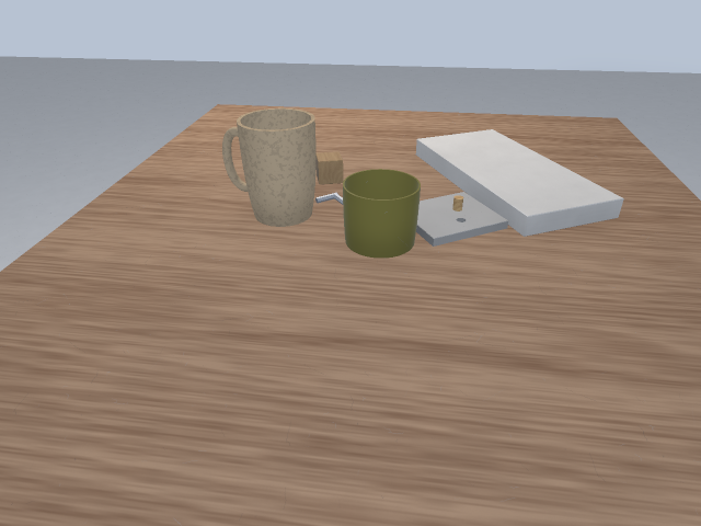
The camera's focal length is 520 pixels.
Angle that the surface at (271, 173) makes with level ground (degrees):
88°
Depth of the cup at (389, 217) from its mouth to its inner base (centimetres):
5.9 cm
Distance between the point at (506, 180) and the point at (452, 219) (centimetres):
10.3 cm
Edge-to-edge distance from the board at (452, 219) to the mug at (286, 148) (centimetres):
9.1 cm
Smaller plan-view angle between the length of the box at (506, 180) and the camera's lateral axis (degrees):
70°
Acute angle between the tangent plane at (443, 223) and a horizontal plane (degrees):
0°
